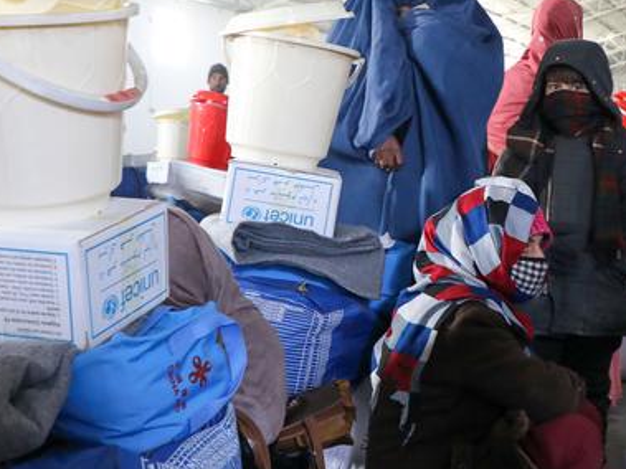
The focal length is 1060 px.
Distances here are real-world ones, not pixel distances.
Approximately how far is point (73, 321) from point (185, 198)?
1.46m

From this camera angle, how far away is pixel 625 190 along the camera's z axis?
8.81 ft

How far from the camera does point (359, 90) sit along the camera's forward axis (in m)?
2.79

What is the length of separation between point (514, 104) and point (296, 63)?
4.40 ft

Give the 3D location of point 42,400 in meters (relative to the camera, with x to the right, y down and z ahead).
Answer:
(-0.30, 0.18, 1.18)

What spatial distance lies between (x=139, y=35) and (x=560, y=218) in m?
11.6

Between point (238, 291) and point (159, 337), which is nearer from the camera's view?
point (159, 337)

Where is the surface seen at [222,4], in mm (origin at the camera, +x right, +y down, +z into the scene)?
(-1259, -3197, 14821)

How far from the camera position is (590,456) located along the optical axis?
2247 mm

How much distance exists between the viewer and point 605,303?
8.62 ft

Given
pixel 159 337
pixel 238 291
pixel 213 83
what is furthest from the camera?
pixel 213 83

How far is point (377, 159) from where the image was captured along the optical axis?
108 inches

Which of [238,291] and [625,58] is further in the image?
[625,58]

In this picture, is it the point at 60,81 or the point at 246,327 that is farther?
the point at 246,327

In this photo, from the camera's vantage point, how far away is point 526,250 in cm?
224

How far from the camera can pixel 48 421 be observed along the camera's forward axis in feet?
3.84

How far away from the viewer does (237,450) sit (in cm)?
144

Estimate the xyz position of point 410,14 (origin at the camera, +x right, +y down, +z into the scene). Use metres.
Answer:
(0.26, -0.58, 2.78)

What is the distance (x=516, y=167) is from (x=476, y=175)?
0.55 ft

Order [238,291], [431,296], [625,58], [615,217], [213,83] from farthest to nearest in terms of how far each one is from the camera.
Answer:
[625,58] > [213,83] > [615,217] > [431,296] > [238,291]

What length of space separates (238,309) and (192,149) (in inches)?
65.1

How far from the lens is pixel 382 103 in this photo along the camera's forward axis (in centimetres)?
265

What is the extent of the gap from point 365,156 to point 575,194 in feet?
1.79
